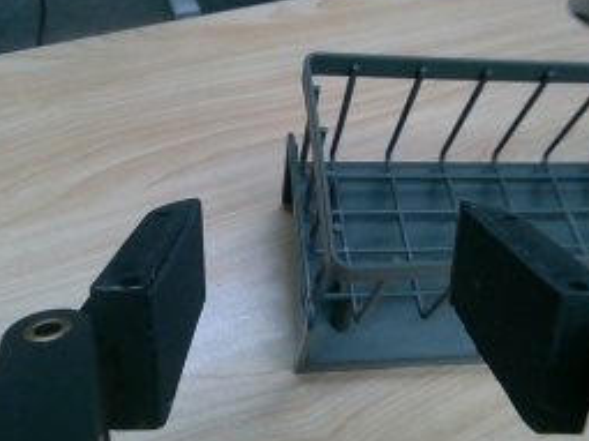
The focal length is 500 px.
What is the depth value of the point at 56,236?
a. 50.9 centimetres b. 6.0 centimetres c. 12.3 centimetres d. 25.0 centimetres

d

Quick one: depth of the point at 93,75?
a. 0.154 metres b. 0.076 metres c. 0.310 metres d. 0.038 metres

c

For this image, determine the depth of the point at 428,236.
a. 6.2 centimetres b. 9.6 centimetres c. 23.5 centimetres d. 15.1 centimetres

c

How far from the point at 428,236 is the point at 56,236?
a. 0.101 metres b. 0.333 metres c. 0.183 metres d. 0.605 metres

c

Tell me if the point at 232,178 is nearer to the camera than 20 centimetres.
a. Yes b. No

b

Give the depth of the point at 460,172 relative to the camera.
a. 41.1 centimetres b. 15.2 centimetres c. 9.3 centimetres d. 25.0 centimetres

d

